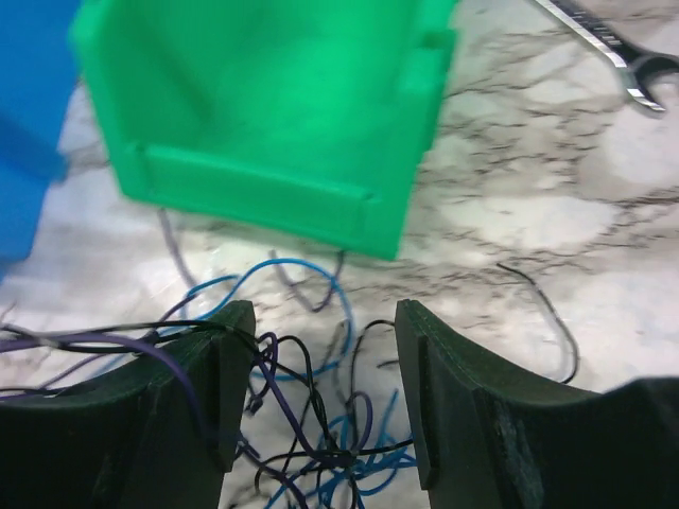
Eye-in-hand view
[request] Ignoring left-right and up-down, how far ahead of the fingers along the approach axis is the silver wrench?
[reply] 0.110 meters
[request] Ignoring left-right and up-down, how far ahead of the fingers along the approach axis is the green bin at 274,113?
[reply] 0.108 meters
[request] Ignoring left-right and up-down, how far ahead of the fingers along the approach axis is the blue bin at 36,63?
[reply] 0.122 meters
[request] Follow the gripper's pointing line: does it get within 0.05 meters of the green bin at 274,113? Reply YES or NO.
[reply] YES
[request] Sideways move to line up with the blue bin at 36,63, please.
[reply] left by 0.142 meters
